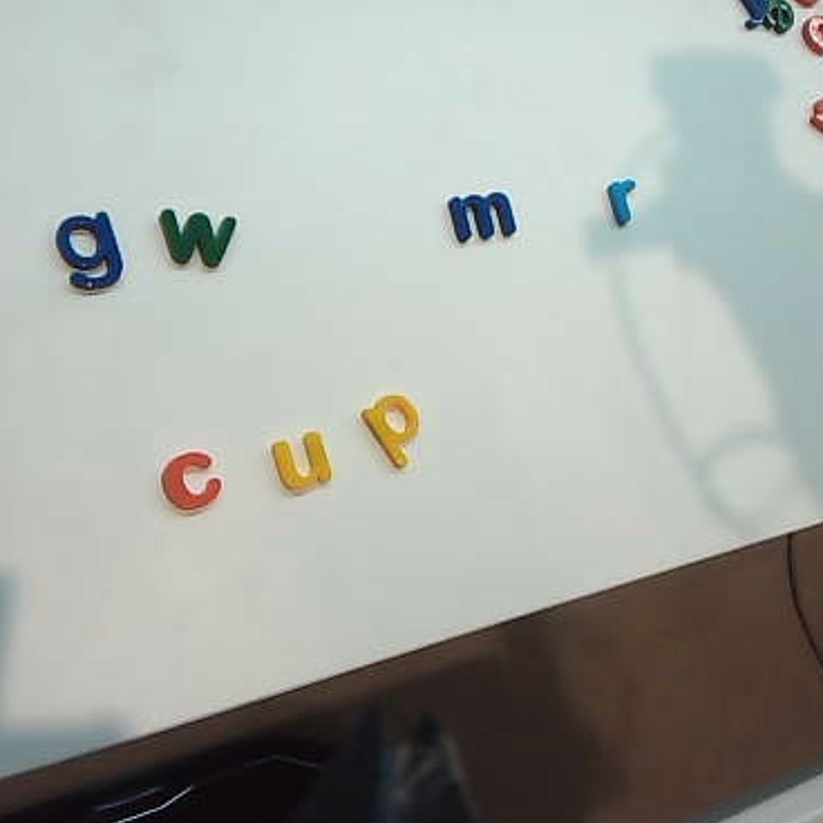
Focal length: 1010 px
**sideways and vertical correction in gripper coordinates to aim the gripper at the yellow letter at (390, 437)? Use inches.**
1.7 inches left / 7.4 inches down

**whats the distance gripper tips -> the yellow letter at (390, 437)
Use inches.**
approximately 14.9 inches

